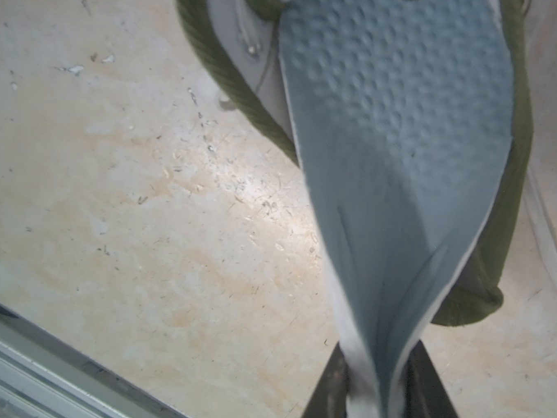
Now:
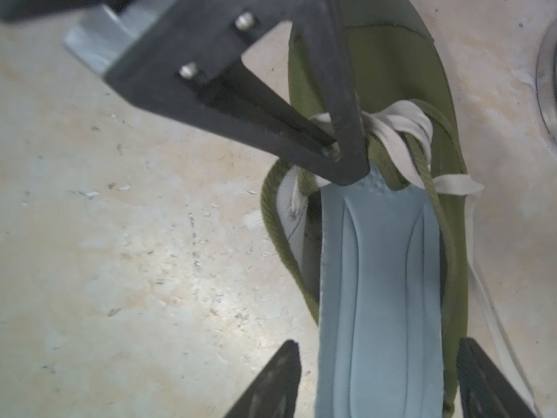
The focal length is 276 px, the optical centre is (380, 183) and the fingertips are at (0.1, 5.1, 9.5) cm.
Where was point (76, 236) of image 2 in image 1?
[79, 121]
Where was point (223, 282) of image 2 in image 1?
[243, 168]
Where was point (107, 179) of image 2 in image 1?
[86, 49]
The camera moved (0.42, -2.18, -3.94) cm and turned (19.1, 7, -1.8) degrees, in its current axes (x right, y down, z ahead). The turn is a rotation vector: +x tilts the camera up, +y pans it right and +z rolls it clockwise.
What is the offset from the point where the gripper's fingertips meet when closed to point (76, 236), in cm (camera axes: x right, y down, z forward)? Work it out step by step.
Same point in image 1: (79, 121)
Lens distortion: small
With the camera's turn undone = (79, 121) rotated by (-19.1, -7, 1.8) degrees = (5, 201)
Parallax in x = 5 − 76 = -71 px
Pixels from centre = 5 − 380 = -375 px
Depth = (focal length × move right − pixels from centre × move ahead) ÷ parallax = (276 × 0.42 − (-375) × (-3.94)) ÷ (-71) = (115.92 − 1477.5) ÷ (-71) = -1361.58 ÷ (-71) = 19.2 cm
Right of the camera ≈ -21.3 cm
Down from the camera ≈ 3.4 cm
From the fingertips = (right, down, depth) − fingertips = (-21.3, 3.4, 19.2) − (0.1, 5.1, 9.5) = (-21.4, -1.7, 9.7) cm
Between the fingers? no
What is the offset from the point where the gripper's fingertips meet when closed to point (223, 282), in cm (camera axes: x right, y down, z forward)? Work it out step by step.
Same point in image 1: (243, 168)
Lens distortion: small
With the camera's turn undone = (243, 168) rotated by (-19.1, -7, 1.8) degrees = (191, 259)
Parallax in x = 191 − 223 = -32 px
Pixels from centre = 191 − 380 = -189 px
Depth = (focal length × move right − pixels from centre × move ahead) ÷ parallax = (276 × 0.42 − (-189) × (-3.94)) ÷ (-32) = (115.92 − 744.66) ÷ (-32) = -628.74 ÷ (-32) = 19.6 cm
Right of the camera ≈ -11.1 cm
Down from the camera ≈ 6.5 cm
From the fingertips = (right, down, depth) − fingertips = (-11.1, 6.5, 19.6) − (0.1, 5.1, 9.5) = (-11.2, 1.4, 10.1) cm
Between the fingers? no
